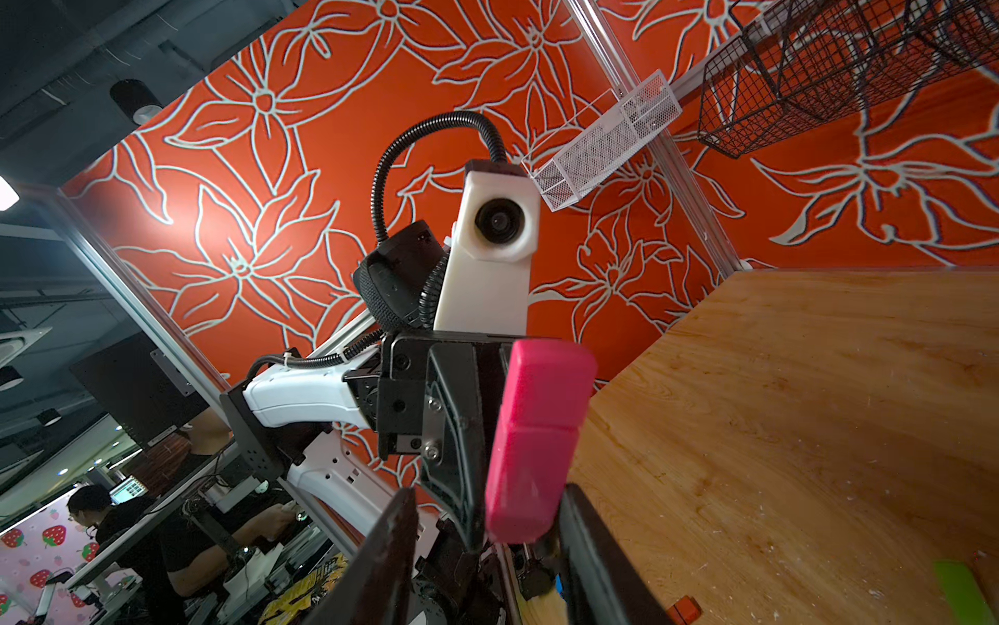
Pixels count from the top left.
The straight-line distance between the gripper tips and the pink cover located at 553,367 is 43 millimetres.
